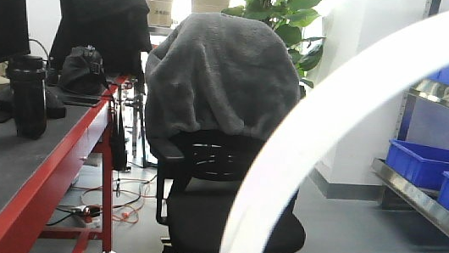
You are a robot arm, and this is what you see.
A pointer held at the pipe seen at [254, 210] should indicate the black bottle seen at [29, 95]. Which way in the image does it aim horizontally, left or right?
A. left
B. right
A.

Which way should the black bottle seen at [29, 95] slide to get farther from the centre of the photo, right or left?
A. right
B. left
B.

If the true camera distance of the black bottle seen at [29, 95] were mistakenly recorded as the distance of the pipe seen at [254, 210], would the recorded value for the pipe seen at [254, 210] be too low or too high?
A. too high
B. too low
A.

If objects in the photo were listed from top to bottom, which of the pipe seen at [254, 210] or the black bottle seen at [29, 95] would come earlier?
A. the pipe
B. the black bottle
B.

